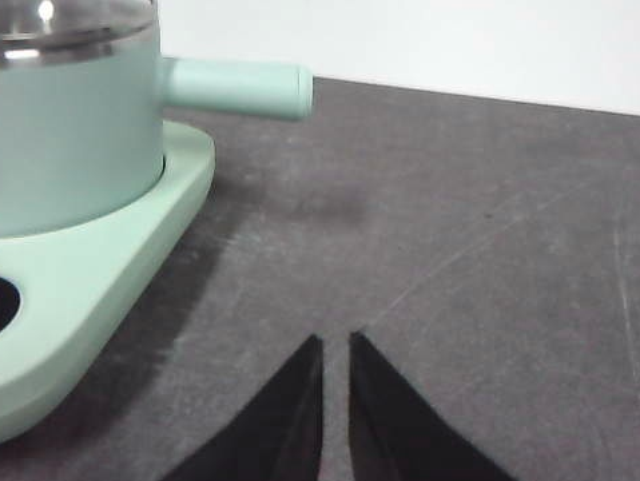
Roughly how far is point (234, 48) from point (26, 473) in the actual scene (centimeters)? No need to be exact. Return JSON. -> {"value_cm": 57}
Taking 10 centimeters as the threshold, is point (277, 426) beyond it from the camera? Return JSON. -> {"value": false}
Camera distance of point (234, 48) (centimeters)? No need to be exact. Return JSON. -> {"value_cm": 72}
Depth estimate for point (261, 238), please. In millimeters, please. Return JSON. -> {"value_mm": 404}
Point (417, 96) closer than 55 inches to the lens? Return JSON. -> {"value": true}
